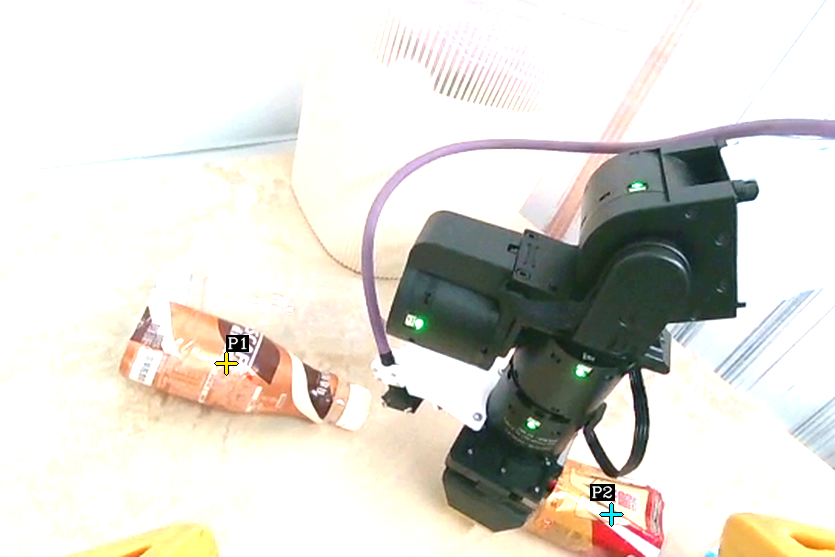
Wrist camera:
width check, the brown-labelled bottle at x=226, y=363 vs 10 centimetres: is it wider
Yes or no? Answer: no
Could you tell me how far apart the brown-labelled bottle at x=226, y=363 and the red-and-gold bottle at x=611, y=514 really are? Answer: About 27.8 centimetres.
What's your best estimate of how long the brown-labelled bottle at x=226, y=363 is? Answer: Around 16.2 centimetres, longest side.
